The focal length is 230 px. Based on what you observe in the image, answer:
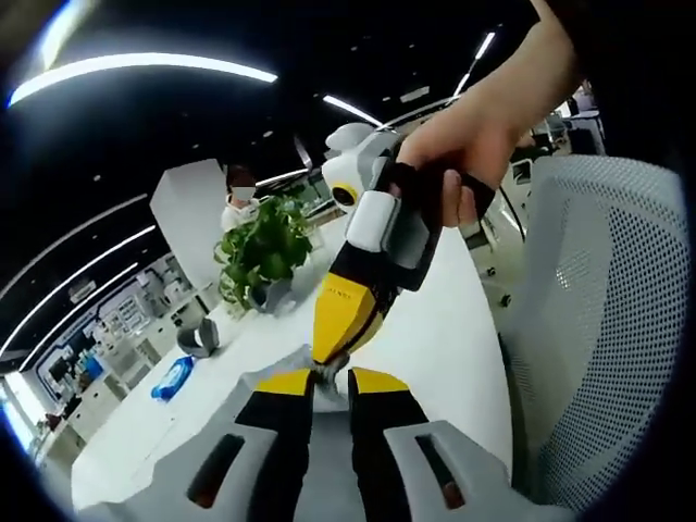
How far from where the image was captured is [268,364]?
0.40m

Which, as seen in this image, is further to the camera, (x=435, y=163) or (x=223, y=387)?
(x=223, y=387)

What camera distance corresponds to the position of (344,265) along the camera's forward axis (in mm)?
124

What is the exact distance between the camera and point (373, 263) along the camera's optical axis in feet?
0.40

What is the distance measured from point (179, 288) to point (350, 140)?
385.0 cm

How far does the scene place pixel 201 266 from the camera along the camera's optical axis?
3.08 m

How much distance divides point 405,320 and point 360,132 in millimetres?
270

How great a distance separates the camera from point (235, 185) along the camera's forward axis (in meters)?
1.50

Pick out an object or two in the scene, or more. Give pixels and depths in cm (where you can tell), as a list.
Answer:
- grey mesh chair (609, 326)
- blue packet (173, 378): 46.5 cm
- potted plant (264, 252): 64.1 cm
- table (446, 314): 29.9 cm
- grey cup (197, 337)

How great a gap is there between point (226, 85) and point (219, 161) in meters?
2.00

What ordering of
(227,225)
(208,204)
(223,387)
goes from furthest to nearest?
(208,204) → (227,225) → (223,387)

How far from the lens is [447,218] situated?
149 mm

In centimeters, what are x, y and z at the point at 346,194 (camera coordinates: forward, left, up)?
(19.2, -0.6, 6.0)

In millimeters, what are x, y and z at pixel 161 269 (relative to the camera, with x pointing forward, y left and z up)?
(4753, 4695, -129)

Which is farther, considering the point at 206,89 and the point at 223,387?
the point at 206,89

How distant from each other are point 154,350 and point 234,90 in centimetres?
329.6

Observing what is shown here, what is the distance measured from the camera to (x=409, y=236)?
0.424 feet

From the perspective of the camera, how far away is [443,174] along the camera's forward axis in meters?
0.14
